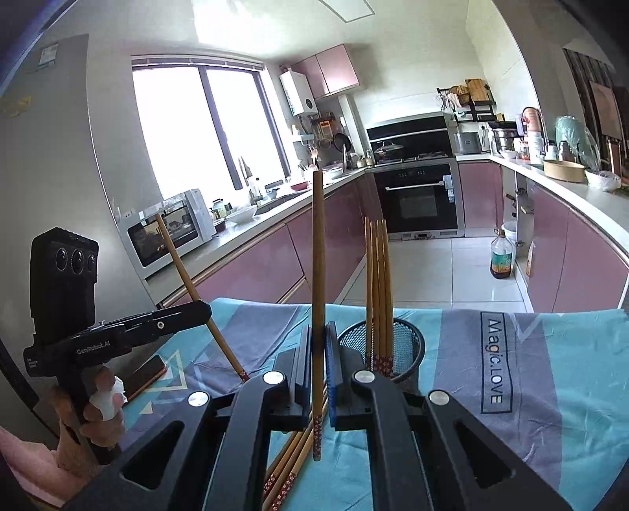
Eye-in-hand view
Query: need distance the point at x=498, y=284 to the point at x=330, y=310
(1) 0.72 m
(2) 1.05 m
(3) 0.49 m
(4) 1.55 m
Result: 4
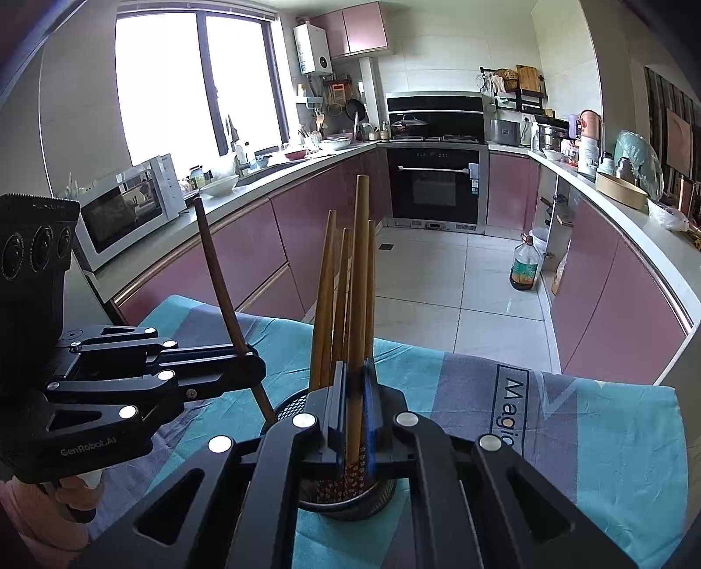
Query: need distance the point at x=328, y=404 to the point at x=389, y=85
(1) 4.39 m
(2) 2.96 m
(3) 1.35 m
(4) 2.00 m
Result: 2
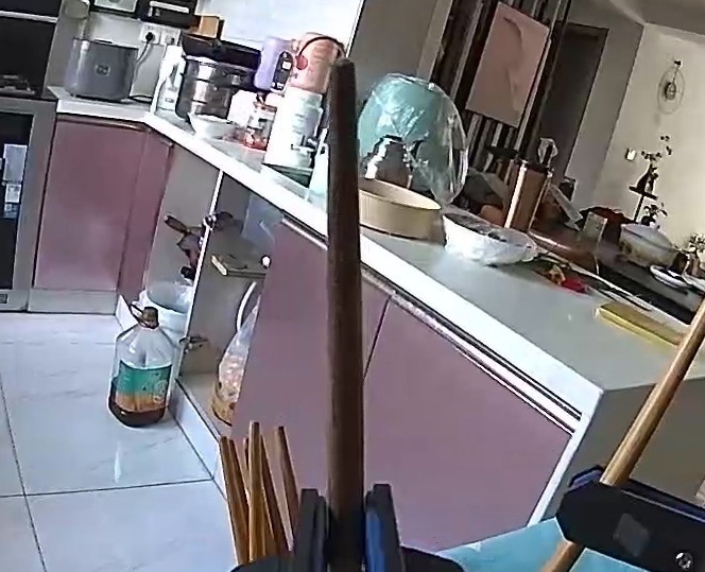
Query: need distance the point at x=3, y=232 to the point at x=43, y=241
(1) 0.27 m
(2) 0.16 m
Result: 2
